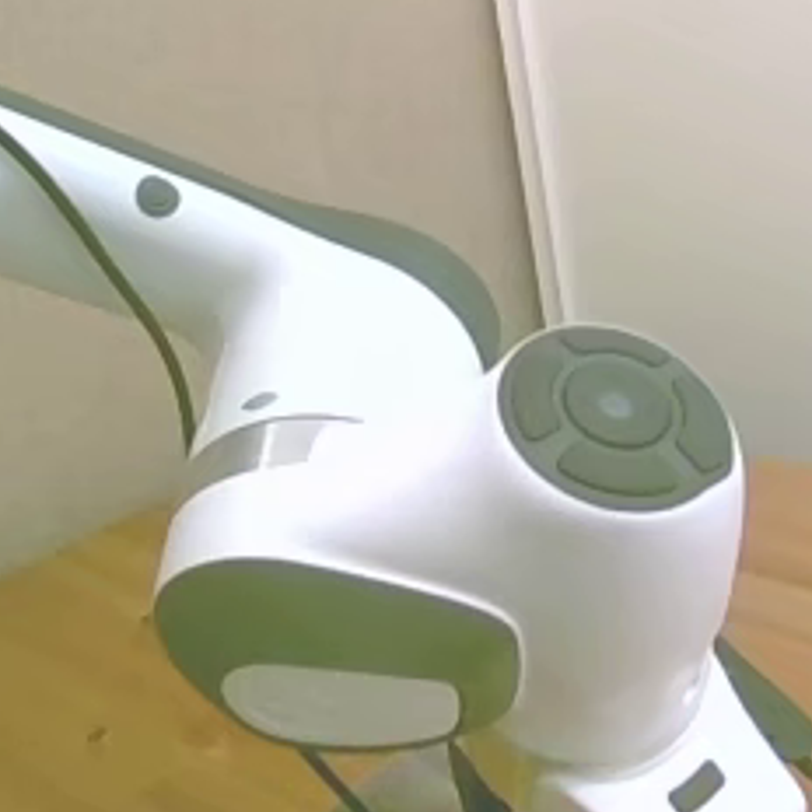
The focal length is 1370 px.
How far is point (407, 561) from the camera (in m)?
0.39
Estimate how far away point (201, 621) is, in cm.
38.7
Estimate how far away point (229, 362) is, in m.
0.45
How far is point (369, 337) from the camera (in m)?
0.44
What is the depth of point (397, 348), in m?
0.45
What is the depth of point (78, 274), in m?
0.45
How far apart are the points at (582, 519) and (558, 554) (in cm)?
1.5
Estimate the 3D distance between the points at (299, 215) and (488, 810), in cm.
30.0
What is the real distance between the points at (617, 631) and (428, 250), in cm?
15.5
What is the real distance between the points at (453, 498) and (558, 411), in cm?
3.8
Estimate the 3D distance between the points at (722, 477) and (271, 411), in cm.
14.0
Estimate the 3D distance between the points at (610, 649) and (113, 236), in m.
0.20
